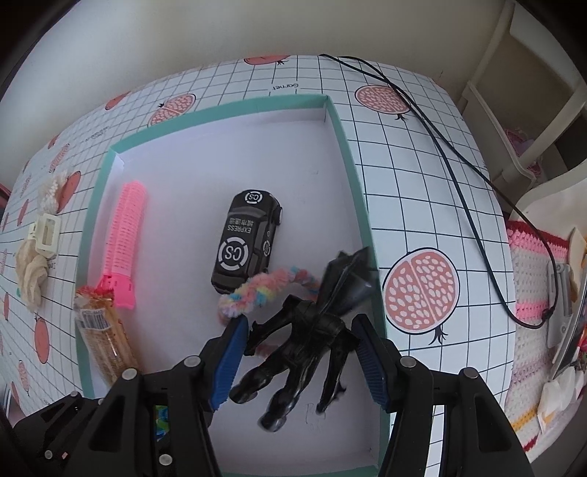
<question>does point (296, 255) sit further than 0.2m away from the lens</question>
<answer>no</answer>
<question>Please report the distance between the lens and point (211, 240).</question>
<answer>From the viewpoint of this photo, point (211, 240) is 0.156m away.</answer>
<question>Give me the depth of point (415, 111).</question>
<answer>The distance from the camera to point (415, 111) is 0.195m.</answer>
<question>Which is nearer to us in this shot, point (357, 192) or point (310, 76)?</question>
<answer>The nearer to the camera, of point (357, 192) and point (310, 76), is point (357, 192).</answer>
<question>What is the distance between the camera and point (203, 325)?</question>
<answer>From the viewpoint of this photo, point (203, 325) is 0.141m away.</answer>
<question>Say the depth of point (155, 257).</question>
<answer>Along the camera's viewing axis, point (155, 257) is 0.154m out.</answer>
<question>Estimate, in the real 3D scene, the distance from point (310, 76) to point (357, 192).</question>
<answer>The actual distance between point (310, 76) and point (357, 192) is close to 0.202m.</answer>
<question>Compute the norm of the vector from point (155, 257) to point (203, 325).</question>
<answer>Point (155, 257) and point (203, 325) sit about 0.068m from each other.</answer>
